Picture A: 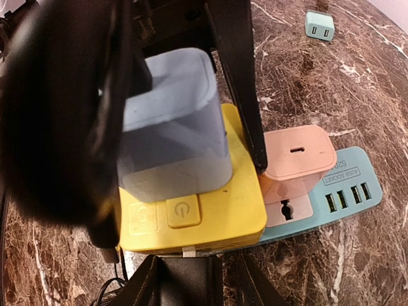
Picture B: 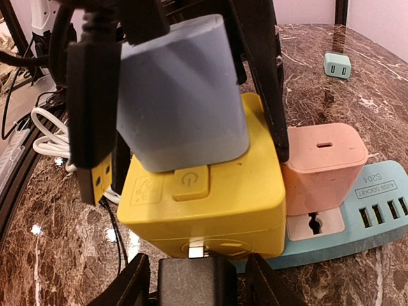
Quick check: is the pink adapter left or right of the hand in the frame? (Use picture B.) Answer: right
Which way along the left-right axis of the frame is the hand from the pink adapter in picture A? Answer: left
